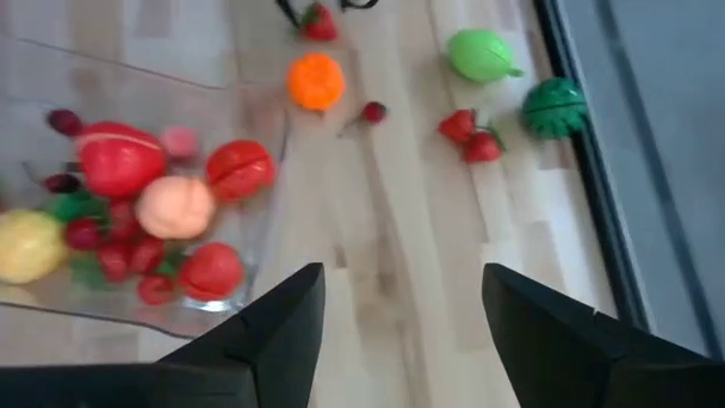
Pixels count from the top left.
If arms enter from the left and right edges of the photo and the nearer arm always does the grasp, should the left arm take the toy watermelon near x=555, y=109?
no

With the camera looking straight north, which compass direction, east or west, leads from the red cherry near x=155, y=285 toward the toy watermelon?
east

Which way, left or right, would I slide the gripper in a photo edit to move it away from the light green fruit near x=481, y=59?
left

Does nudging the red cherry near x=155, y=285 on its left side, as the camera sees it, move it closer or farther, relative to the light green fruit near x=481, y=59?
closer

